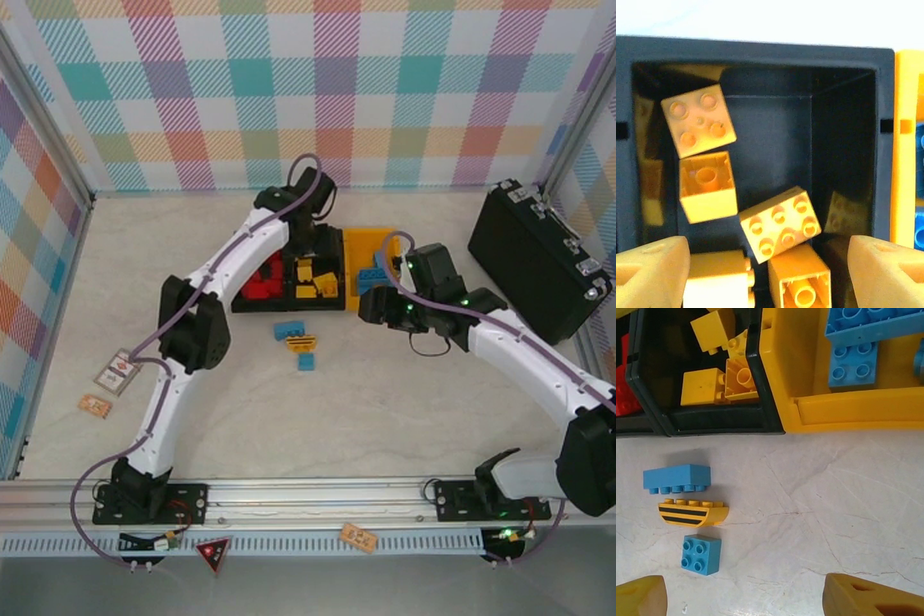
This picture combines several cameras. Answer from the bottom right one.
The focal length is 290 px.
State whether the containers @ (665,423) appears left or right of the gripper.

left

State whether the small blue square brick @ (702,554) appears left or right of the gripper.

left

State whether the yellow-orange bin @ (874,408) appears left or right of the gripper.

right

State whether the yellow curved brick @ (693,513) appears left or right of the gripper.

left

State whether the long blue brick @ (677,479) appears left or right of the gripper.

left

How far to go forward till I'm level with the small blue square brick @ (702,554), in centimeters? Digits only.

14.1

